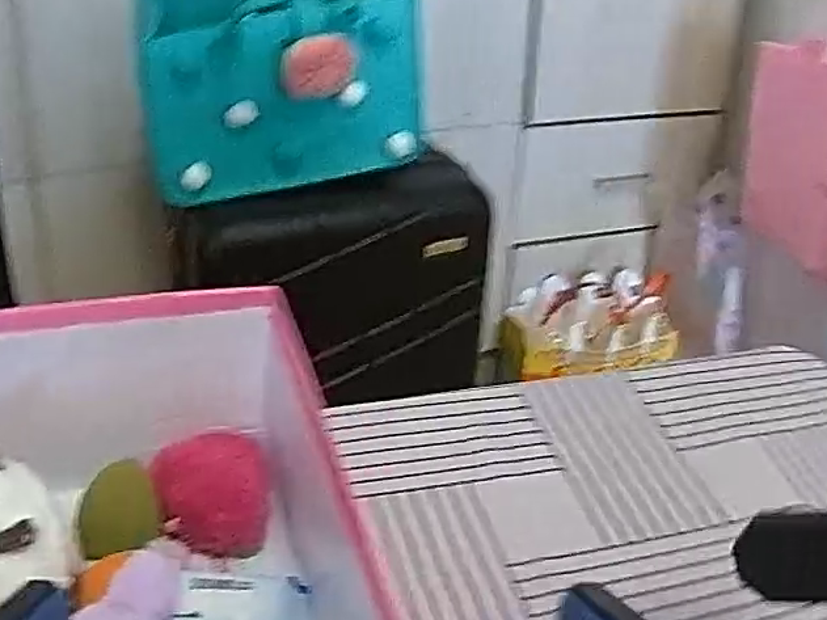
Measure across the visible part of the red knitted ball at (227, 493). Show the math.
Real size ≈ 5.0 cm
Opposite edges: (161, 501), (269, 489)
Size in the image = sqrt((269 - 161)^2 + (501 - 489)^2) = 109 px
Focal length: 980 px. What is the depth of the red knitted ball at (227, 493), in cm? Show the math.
Distance = focal length * real size / size in the image = 980 * 5.0 / 109 = 45.0 cm
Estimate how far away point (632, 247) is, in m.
1.445
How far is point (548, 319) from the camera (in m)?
1.434
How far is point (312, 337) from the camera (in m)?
1.090
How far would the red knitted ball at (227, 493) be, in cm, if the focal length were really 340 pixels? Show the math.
Distance = focal length * real size / size in the image = 340 * 5.0 / 109 = 15.6 cm
